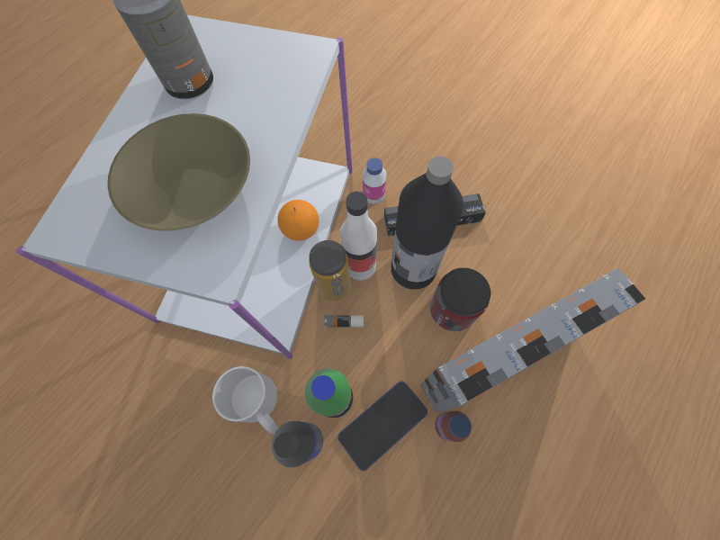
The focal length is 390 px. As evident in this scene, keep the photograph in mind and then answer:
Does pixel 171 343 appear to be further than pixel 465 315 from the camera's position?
Yes

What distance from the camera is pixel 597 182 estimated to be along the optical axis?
812 millimetres

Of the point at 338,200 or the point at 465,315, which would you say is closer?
the point at 465,315

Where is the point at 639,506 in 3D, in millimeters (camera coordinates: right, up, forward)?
(424, -358, 591)

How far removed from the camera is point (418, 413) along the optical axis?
64.1 cm

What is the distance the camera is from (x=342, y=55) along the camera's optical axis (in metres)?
0.573

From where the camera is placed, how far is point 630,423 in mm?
635

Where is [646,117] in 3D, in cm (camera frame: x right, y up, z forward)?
(64.3, 34.2, 87.4)

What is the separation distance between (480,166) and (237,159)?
21.96 inches

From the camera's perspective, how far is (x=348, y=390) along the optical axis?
0.543 m

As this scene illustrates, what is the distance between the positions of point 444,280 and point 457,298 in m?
0.036

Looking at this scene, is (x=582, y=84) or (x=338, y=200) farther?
(x=582, y=84)

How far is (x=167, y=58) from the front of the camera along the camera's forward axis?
45.9cm

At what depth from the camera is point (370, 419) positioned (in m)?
0.639

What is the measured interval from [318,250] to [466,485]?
0.434m

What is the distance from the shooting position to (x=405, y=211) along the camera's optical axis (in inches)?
20.57

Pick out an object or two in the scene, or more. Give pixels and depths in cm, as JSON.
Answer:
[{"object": "box", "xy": [530, 341], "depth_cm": 49.6}, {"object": "bottle", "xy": [453, 426], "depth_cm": 55.2}]

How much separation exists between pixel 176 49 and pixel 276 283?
1.308ft
